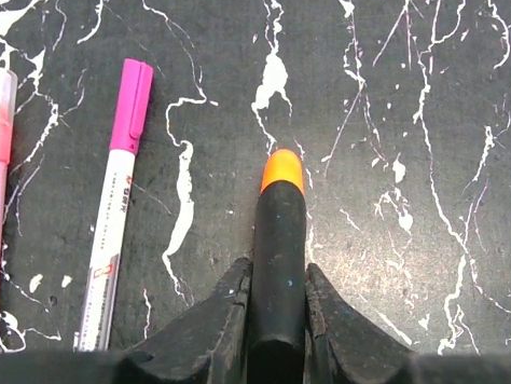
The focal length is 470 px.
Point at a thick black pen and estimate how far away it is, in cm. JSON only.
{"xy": [275, 336], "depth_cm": 10.9}
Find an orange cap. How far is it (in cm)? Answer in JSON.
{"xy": [285, 166], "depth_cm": 17.6}
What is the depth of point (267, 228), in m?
0.140
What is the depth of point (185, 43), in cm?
20.8
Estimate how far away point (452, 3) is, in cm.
22.3
